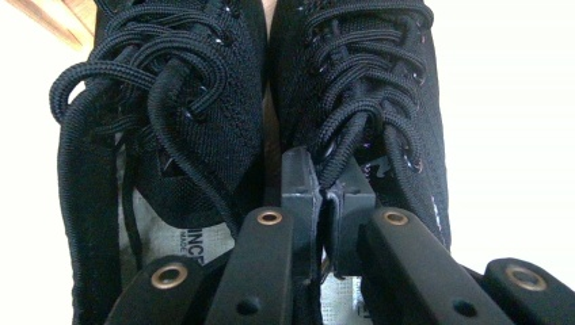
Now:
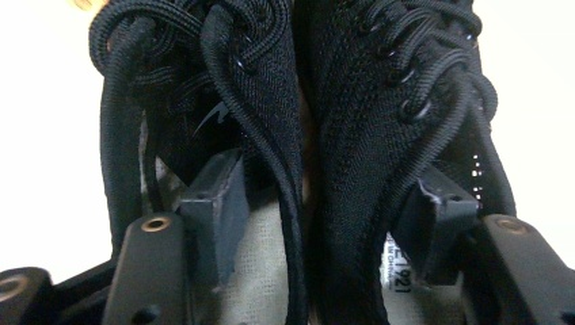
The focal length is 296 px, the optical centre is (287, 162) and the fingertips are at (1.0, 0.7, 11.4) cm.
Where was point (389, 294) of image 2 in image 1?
[359, 319]
